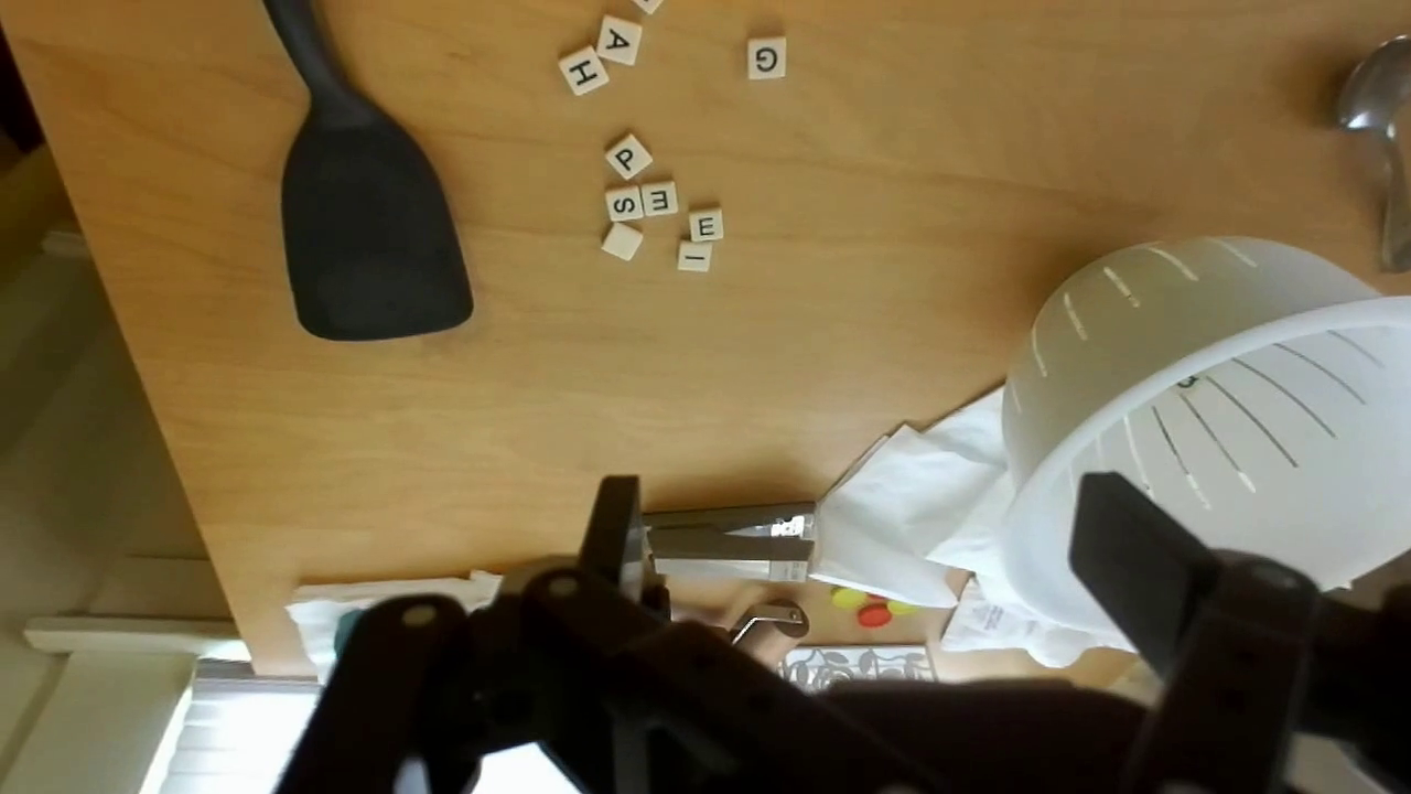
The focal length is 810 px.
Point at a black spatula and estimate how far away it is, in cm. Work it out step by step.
Location: (375, 236)
Opposite edges: (282, 178), (423, 153)
Size in the image = sqrt((423 - 282)**2 + (178 - 153)**2) = 143 px
Actual size ~ 7.2 cm
Depth = focal length * actual size / size in the image = 810 * 7.2 / 143 = 40.8 cm
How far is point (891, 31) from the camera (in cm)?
40.0
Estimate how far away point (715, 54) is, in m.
0.400
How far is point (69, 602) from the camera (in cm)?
80.3
